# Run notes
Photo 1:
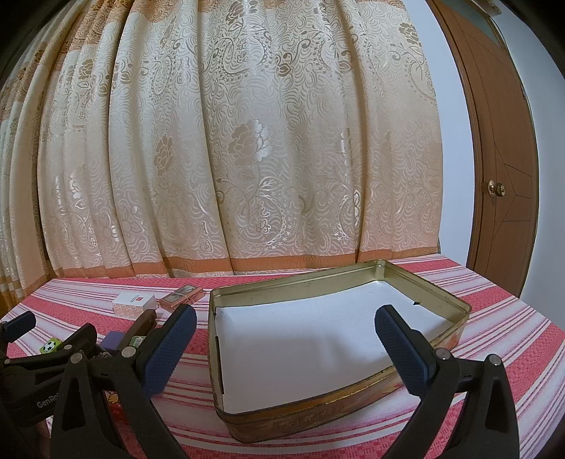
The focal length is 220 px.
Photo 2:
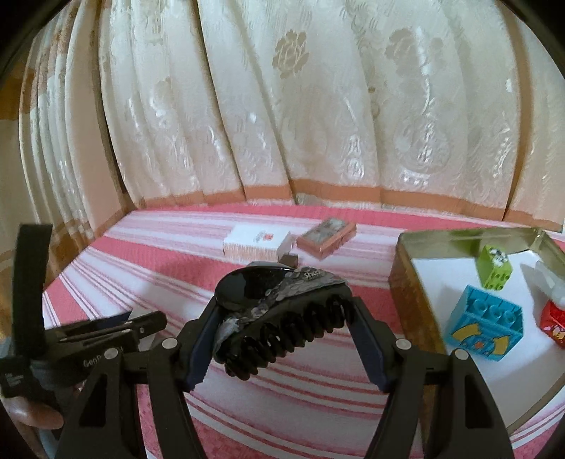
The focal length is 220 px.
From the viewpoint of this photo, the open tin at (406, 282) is 15.3 cm away.
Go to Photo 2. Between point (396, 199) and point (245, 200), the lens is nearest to point (396, 199).
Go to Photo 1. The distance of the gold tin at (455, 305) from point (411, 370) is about 21.9 cm.
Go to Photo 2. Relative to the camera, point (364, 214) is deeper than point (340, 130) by 4.4 cm.
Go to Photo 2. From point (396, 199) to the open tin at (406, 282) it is 21.8 cm.
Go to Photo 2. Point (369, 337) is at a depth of 7.7 cm.
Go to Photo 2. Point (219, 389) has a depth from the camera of 13.3 cm.
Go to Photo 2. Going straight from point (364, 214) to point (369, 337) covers 27.3 cm.
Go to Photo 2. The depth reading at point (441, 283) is 17.6 cm.
